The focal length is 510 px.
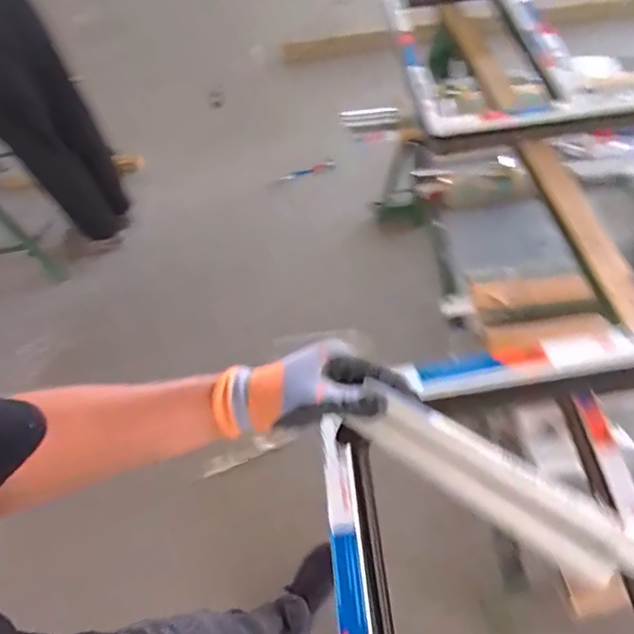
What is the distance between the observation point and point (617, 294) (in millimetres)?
826

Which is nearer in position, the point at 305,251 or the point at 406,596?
the point at 406,596

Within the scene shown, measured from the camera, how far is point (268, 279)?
2455mm

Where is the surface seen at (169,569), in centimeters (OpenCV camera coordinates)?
(-31.4, 55.0, 118.9)

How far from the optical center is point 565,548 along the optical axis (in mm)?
356

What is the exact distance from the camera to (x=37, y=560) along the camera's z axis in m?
1.098

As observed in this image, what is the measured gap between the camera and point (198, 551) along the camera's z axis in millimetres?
1214

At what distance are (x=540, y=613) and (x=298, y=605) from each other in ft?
1.732

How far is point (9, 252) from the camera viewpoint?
210.0cm

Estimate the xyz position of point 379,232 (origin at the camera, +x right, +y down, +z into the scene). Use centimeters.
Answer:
(29.3, -39.0, 227.9)

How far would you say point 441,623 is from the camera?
3.589ft

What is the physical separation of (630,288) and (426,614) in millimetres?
805

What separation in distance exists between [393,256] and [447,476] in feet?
6.395

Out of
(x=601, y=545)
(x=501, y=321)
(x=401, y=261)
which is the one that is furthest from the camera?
(x=401, y=261)

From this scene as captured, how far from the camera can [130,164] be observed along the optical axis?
251.4 cm

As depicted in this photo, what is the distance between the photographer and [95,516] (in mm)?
1175

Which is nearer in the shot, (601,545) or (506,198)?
(601,545)

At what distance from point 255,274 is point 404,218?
753 millimetres

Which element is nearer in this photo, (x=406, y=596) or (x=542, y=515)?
(x=542, y=515)

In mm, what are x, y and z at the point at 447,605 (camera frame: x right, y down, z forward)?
(287, 619, 1104)

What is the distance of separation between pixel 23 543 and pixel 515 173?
132.0 cm

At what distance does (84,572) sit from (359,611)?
2.813 ft

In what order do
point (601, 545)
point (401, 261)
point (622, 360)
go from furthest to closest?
point (401, 261)
point (622, 360)
point (601, 545)
